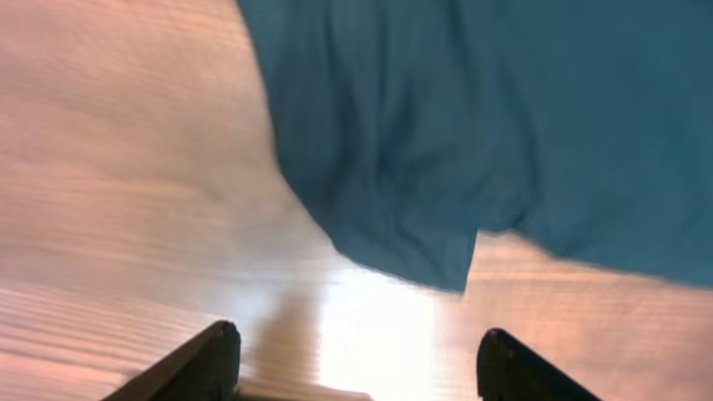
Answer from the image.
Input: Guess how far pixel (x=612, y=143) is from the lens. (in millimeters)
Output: I'd say 374mm.
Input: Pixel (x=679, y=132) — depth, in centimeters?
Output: Estimated at 37.5cm.
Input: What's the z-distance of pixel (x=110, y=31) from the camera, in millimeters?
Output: 336mm, roughly.
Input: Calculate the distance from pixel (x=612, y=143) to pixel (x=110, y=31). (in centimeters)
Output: Approximately 45.5cm.
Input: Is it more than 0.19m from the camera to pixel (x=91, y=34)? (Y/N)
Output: Y
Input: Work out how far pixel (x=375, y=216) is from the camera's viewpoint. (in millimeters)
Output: About 379mm from the camera.
